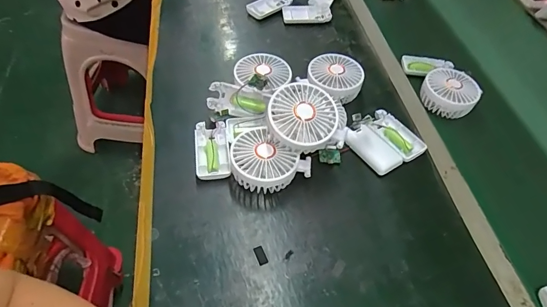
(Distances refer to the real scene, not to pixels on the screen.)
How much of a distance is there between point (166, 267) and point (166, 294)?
30 mm

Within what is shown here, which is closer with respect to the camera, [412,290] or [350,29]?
[412,290]

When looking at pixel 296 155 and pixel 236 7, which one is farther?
pixel 236 7

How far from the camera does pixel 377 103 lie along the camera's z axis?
58.8 centimetres

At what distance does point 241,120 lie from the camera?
1.794 ft

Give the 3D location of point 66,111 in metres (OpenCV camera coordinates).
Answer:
(-0.806, -0.165, 1.473)

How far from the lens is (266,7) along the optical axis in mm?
748

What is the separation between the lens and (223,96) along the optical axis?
54.9cm

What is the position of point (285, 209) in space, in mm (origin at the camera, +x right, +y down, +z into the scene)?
(16, 72, 479)

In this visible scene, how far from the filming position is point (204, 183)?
0.495 metres

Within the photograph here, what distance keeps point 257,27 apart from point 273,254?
0.465 m

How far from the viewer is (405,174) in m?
0.518

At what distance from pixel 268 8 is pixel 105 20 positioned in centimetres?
48.6

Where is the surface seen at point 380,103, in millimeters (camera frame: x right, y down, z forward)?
(171, -80, 589)

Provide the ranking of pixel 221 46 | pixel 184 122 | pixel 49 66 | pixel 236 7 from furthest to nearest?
pixel 49 66 → pixel 236 7 → pixel 221 46 → pixel 184 122

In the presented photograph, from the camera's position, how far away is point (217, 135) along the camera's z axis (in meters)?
0.534

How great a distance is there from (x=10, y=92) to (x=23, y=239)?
3.628 ft

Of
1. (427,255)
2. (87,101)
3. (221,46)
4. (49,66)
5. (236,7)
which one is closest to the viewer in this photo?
(427,255)

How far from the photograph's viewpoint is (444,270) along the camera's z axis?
1.430ft

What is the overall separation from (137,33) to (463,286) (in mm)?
945

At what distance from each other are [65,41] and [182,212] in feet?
2.862

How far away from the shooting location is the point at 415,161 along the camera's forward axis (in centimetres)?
52.7
